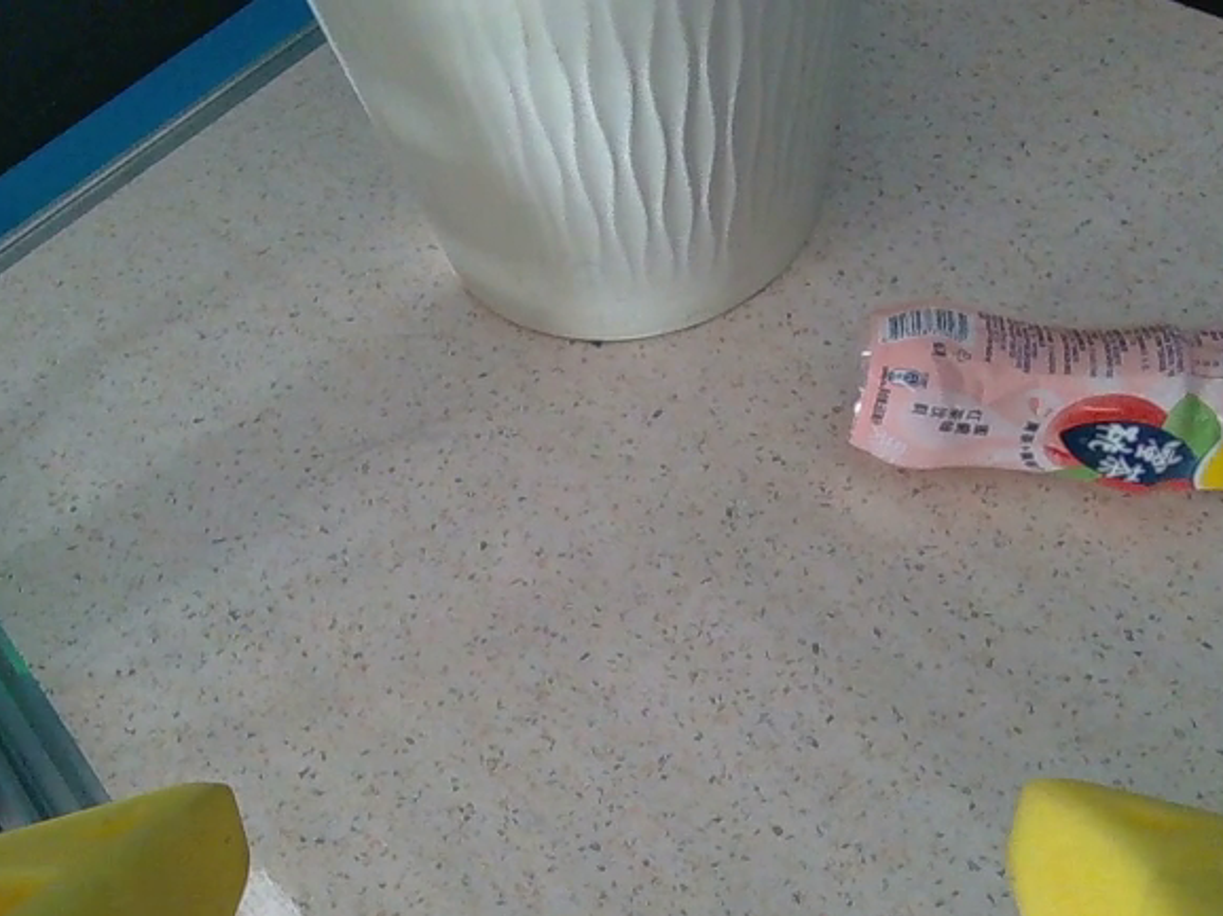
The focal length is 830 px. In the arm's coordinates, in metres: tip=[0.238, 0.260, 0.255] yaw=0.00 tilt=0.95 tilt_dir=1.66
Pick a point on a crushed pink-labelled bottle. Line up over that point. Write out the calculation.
Crushed pink-labelled bottle: pixel (1154, 407)
Where the gripper would land: (699, 914)
Gap right in the image ≈ 0.181 m
Gap up in the image ≈ 0.167 m
Image right, in the arm's axes = (cos(yaw), sin(yaw)) = (cos(0.00), sin(0.00)) = (1.000, 0.000)
Image up, in the arm's axes = (-sin(yaw), cos(yaw)) = (0.000, 1.000)
Move = gap right × image right + gap up × image up = 0.181 × (1.000, 0.000) + 0.167 × (0.000, 1.000) = (0.181, 0.167) m
Goal = tip + move = (0.238, 0.260) + (0.181, 0.167) = (0.419, 0.427) m
Length of the move = √(0.181² + 0.167²) = 0.246 m
Lined up before moving (within 0.02 m)? 0.246 ≥ 0.02, so no
